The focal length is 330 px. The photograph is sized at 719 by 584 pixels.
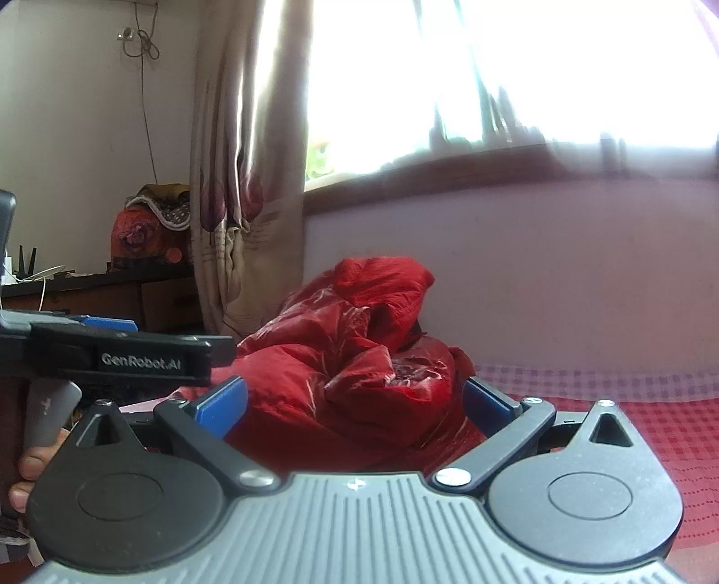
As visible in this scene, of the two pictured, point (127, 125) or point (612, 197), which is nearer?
point (612, 197)

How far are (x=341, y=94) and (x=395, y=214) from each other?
426mm

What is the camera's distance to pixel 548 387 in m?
0.403

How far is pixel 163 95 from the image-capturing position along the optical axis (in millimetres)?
1155

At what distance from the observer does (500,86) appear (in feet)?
1.671

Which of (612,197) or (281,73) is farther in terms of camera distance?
(281,73)

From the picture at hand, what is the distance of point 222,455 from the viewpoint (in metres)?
0.061

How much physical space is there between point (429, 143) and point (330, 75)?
38.3 centimetres

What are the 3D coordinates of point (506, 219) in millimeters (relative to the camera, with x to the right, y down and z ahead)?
(238, -115, 471)

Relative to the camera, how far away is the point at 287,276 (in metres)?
0.797

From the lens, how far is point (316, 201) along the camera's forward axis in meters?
0.745

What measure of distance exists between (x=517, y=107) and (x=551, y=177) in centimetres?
18.6

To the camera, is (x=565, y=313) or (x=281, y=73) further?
(x=281, y=73)

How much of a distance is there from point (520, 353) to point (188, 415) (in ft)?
1.630

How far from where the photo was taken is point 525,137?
1.460ft

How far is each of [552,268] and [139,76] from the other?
1741 millimetres

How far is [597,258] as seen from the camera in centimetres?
37.6

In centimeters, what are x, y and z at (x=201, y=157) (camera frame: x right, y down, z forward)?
(-42.3, -37.5, 80.0)

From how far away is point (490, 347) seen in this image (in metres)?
0.502

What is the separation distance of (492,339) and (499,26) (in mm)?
638

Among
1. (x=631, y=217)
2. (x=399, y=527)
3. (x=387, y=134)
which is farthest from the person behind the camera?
(x=387, y=134)

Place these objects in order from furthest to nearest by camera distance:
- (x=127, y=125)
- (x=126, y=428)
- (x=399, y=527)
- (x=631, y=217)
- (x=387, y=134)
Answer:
1. (x=127, y=125)
2. (x=387, y=134)
3. (x=631, y=217)
4. (x=126, y=428)
5. (x=399, y=527)

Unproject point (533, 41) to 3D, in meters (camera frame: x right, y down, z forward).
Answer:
(0.352, -0.494, 0.438)
